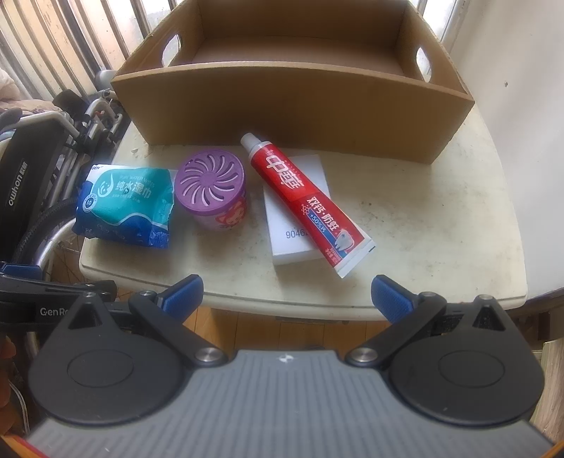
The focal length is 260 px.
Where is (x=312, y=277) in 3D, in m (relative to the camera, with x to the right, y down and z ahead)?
(0.028, 0.062, 0.268)

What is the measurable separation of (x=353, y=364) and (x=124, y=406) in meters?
0.051

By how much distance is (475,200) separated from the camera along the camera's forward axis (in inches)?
11.68

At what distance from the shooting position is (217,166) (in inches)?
10.47

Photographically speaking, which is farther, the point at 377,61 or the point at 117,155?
the point at 377,61

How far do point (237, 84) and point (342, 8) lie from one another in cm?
32.4

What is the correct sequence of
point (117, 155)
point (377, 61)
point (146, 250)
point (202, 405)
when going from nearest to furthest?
point (202, 405), point (146, 250), point (117, 155), point (377, 61)

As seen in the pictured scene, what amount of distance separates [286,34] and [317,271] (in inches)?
17.68

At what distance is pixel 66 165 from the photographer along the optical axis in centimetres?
48.1

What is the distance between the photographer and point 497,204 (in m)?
0.295

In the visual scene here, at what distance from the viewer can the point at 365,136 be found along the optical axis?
0.944 ft

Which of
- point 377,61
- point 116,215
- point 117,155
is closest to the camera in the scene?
point 116,215

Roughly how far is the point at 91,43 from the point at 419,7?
1.240 meters

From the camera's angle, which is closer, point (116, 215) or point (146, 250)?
point (116, 215)

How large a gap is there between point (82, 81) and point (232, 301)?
4.570 feet

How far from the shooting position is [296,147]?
0.322m

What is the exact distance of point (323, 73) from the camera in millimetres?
215

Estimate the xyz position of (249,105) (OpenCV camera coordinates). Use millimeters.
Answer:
(-37, -117, 263)

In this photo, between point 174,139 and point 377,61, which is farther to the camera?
point 377,61

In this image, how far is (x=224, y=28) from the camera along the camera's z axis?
1.380 feet

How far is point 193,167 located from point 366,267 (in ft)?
0.688

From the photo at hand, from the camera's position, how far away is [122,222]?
0.235 metres

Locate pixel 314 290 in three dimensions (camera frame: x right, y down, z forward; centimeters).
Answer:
(3.0, 7.5, 26.2)
